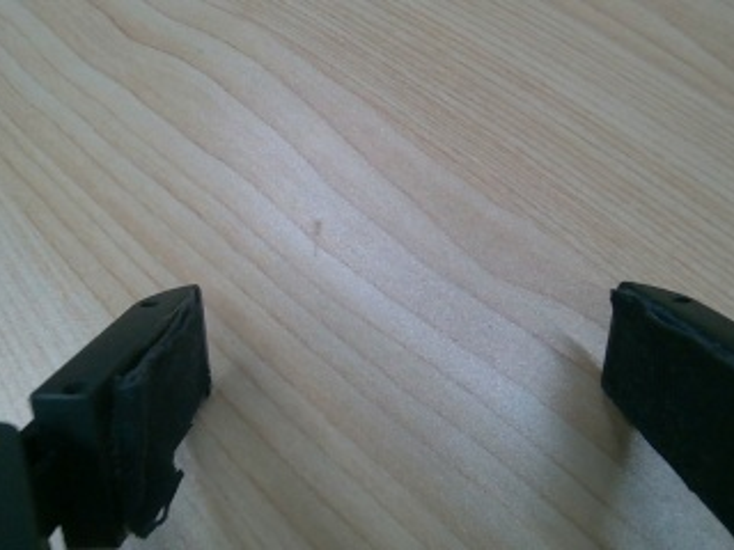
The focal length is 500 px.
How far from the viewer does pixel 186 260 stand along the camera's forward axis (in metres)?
0.117

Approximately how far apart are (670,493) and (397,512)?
5.3 centimetres

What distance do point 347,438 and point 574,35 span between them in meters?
0.145

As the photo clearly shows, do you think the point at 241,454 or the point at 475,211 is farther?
the point at 475,211

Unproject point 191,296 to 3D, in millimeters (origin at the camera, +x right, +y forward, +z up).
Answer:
(-28, 79, -3)

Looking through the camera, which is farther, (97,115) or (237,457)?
(97,115)

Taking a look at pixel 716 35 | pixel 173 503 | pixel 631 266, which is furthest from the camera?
pixel 716 35

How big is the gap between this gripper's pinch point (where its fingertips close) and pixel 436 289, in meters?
0.009

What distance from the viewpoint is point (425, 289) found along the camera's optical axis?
0.115 m

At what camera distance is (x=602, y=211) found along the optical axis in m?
0.127

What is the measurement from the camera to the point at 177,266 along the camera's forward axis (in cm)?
11.6

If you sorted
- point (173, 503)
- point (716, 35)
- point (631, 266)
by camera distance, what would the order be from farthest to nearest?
point (716, 35)
point (631, 266)
point (173, 503)

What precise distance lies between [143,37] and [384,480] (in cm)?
14.8

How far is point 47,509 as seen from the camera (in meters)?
0.053

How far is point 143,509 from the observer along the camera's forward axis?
0.061 metres

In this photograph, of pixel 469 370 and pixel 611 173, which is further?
pixel 611 173

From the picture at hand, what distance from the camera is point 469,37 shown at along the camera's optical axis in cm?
15.8

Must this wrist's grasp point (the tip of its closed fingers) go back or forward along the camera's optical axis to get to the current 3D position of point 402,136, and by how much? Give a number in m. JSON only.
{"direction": "forward", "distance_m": 0.025}

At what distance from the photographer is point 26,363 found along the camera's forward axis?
0.104 meters

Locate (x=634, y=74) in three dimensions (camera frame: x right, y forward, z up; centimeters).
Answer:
(8.2, 15.2, 6.1)

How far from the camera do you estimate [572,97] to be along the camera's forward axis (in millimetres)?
147

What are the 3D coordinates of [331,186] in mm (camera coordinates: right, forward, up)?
(-9, 128, 23)

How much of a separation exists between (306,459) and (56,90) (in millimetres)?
128

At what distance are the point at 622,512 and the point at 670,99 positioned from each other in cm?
11.8

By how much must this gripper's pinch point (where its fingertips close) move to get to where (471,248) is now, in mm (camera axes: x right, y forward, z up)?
(18, 8, 13)

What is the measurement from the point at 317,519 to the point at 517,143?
106mm

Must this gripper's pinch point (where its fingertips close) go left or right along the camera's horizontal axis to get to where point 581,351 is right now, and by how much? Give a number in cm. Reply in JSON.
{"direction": "right", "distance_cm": 3.9}
